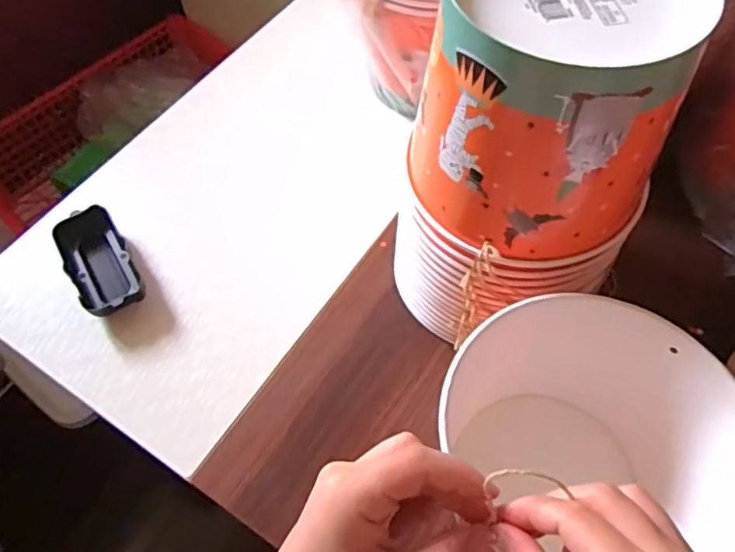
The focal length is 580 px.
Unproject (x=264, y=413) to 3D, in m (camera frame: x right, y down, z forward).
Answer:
(-0.080, 0.106, 0.450)

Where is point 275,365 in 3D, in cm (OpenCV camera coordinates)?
(-7.5, 7.2, 47.1)

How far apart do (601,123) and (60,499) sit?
4.572 ft

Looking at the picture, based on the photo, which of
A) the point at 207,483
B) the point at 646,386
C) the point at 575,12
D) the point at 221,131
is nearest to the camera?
the point at 575,12

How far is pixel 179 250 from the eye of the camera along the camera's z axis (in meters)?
0.54

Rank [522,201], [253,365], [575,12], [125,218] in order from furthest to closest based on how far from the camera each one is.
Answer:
[125,218] > [253,365] > [522,201] > [575,12]

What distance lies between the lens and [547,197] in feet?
1.02

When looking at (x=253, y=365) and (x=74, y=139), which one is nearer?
(x=253, y=365)

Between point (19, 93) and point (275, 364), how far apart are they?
87.7 cm

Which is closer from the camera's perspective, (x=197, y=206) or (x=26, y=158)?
(x=197, y=206)

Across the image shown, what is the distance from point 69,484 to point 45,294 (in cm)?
97.4

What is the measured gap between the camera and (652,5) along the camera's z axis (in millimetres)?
286

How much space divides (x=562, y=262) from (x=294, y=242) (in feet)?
0.95

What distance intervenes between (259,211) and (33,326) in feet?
0.76

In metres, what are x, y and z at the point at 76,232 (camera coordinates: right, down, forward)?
(-0.264, -0.039, 0.527)

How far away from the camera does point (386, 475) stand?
251 millimetres

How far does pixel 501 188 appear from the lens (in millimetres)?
318

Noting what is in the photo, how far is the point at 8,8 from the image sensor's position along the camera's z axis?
3.022 ft

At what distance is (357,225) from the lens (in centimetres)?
60.6

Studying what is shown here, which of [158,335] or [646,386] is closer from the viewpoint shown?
[646,386]

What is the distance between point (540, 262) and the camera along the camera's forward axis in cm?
35.8

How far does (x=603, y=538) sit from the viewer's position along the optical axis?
8.77 inches

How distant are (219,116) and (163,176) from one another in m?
0.11
